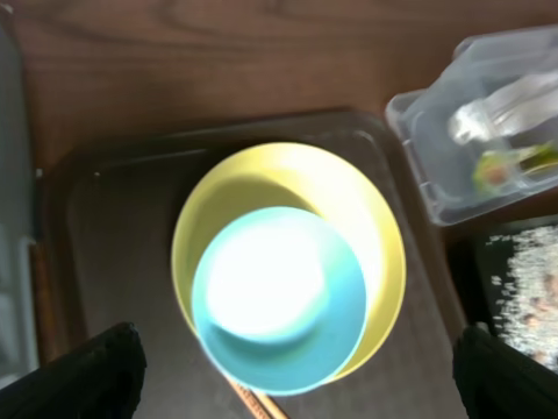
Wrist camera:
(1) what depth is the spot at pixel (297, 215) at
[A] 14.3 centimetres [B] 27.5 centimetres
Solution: [B]
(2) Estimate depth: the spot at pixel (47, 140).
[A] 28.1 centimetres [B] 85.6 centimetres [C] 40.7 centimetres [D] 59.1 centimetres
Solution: [A]
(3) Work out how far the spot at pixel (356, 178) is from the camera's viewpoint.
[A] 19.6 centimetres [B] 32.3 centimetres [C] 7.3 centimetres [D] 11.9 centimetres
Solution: [B]
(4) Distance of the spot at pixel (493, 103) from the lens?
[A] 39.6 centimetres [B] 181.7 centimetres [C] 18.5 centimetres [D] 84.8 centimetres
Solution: [A]
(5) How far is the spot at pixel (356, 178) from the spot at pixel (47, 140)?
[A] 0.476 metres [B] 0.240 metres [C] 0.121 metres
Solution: [B]
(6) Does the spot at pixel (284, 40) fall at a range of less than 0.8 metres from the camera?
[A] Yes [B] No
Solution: [A]
